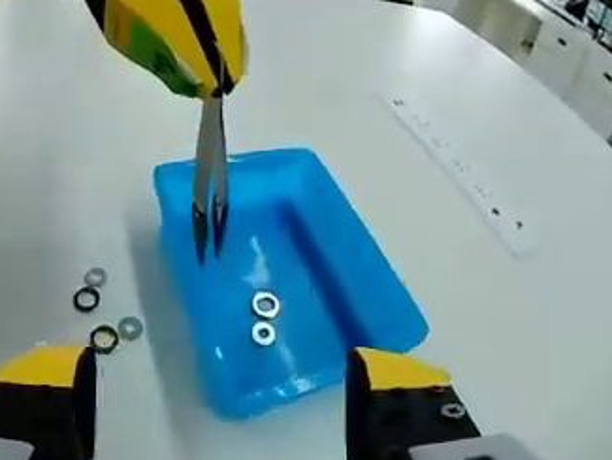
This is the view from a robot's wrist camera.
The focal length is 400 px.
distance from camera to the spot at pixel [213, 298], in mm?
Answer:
254 mm
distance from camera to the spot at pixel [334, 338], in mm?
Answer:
259 mm
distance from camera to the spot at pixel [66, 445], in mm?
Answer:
60 mm
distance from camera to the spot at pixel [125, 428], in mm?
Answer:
184 mm
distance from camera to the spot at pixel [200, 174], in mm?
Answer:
156 mm
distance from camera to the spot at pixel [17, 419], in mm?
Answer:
62 mm
